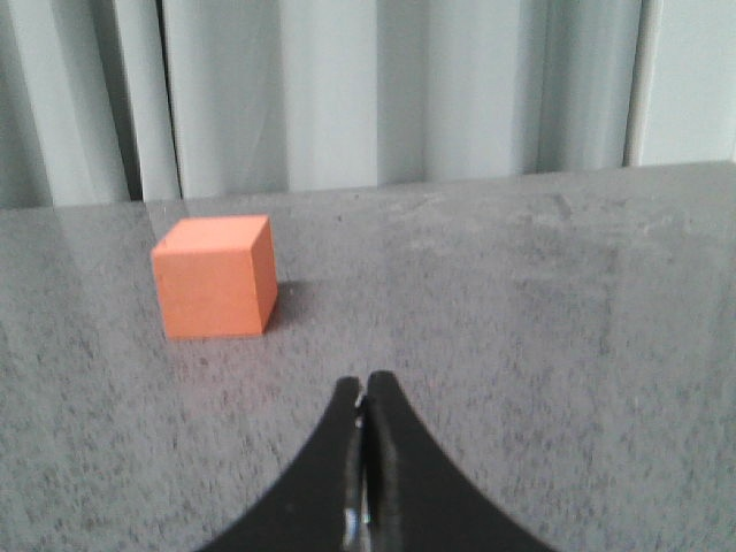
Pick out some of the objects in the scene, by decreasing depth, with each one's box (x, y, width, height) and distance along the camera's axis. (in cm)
white curtain: [0, 0, 652, 207], 63.0 cm
orange cube: [152, 215, 125, 124], 34.5 cm

